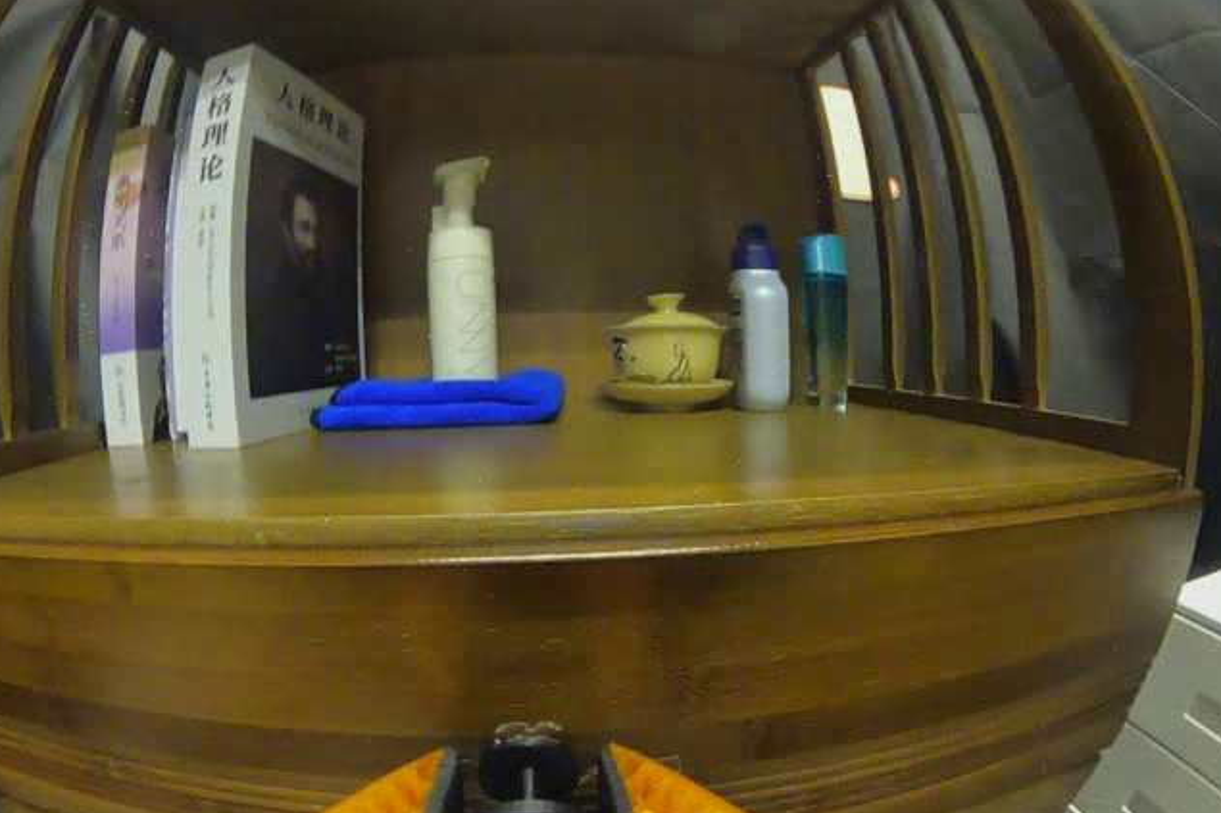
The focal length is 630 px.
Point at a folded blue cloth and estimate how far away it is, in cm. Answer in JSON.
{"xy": [441, 398], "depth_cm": 34.9}
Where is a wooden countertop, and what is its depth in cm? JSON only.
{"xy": [779, 487], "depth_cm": 16.8}
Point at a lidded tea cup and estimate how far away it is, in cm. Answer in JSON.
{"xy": [670, 348], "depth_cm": 36.4}
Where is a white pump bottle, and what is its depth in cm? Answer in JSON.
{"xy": [462, 285], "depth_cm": 37.1}
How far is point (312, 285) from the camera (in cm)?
35.5
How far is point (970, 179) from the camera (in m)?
0.25
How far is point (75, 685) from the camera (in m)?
0.15
